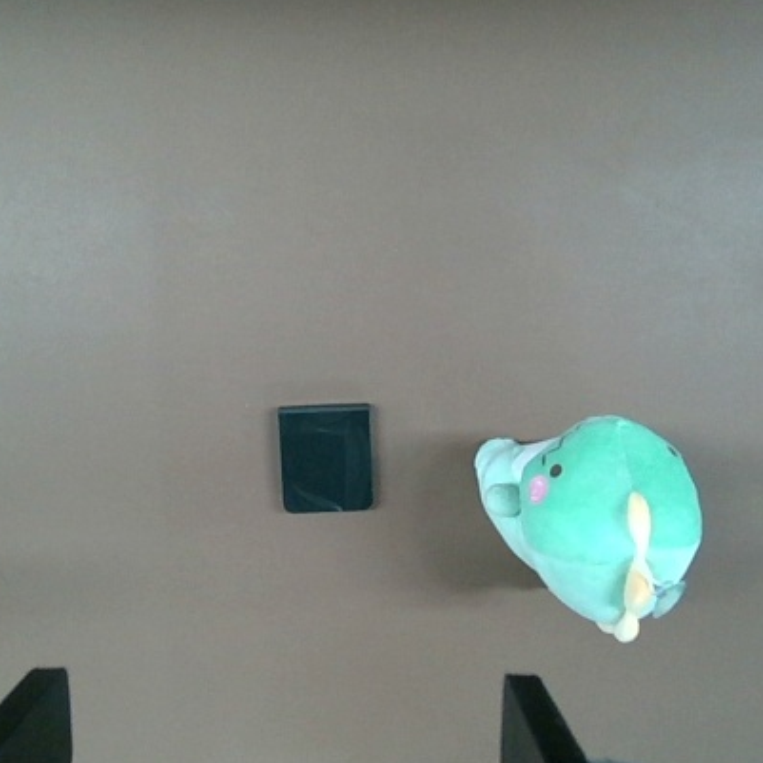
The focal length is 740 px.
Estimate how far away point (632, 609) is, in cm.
41.5
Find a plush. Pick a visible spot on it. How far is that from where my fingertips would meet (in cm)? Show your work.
Where the fingertips would meet: pixel (293, 691), depth ≈ 16.4 cm
Plush: pixel (596, 505), depth ≈ 41.3 cm
Ahead = object depth − fingertip depth = 41.3 − 16.4 = 24.9 cm
Right of the fingertips ≈ 15.4 cm
Down from the fingertips ≈ -1.4 cm
Straight-line distance = √(ahead² + right² + down²) = √(24.9² + 15.4² + (-1.4)²) = 29.3 cm
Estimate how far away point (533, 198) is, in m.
0.56
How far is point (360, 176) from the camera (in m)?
0.56
